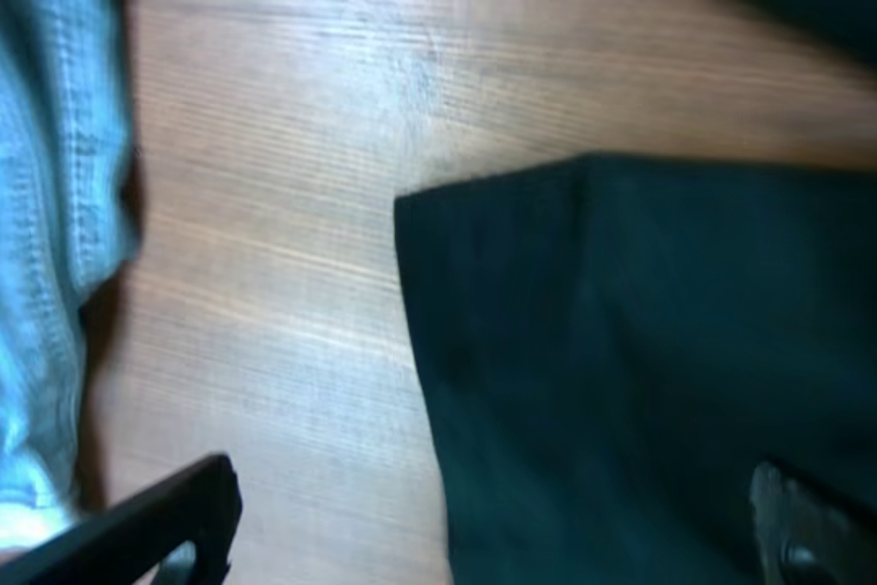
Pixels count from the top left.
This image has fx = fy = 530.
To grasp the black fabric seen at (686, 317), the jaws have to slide right.
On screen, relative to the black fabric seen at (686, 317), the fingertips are lower.
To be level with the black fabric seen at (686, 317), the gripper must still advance 5.8cm.
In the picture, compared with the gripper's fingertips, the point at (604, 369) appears higher.
